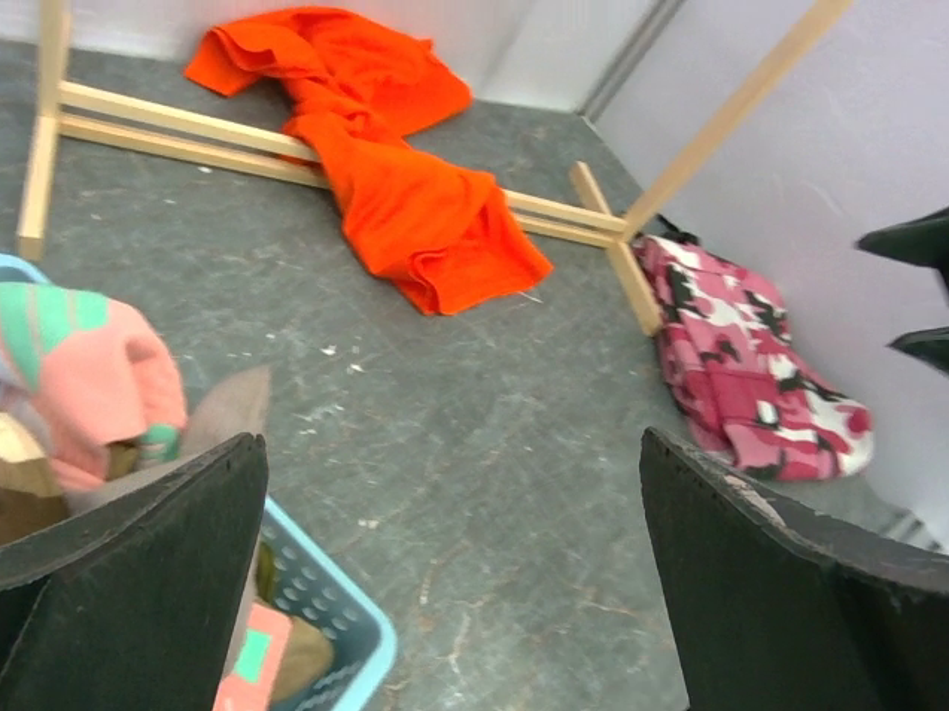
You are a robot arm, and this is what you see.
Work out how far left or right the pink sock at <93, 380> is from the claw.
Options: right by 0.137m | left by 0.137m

left by 0.137m

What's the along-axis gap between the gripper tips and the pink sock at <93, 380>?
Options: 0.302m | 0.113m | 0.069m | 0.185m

0.069m

